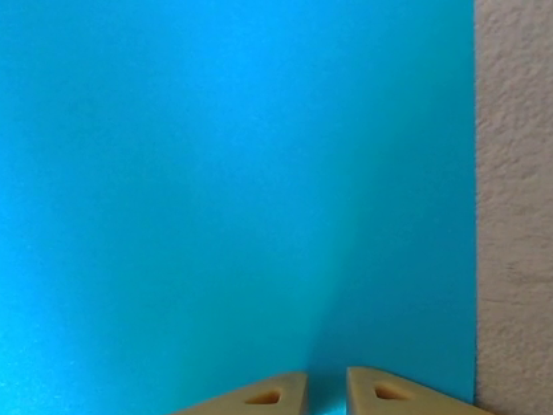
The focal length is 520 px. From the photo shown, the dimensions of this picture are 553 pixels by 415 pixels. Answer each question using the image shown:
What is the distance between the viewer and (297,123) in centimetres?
7.1

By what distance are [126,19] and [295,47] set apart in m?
0.03

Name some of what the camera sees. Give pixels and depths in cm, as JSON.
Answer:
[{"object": "sheet", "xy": [198, 127], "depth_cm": 8.2}]

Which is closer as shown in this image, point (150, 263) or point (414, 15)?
point (414, 15)

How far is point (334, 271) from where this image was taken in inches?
3.09

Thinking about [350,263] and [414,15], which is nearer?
[414,15]

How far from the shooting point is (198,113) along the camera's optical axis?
0.08 m

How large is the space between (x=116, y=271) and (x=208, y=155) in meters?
0.04

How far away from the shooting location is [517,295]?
0.204ft

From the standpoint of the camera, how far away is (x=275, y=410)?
75 millimetres

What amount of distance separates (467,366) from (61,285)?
0.279ft

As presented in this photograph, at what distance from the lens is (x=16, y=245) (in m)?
0.12

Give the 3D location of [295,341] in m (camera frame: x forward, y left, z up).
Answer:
(0.089, -0.003, -0.023)

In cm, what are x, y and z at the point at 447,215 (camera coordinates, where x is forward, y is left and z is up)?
(6.5, -2.2, -0.1)

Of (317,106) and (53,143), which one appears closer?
(317,106)

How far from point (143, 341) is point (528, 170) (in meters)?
0.08

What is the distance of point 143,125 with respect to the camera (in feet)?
0.29

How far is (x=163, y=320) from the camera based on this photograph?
10.6 centimetres
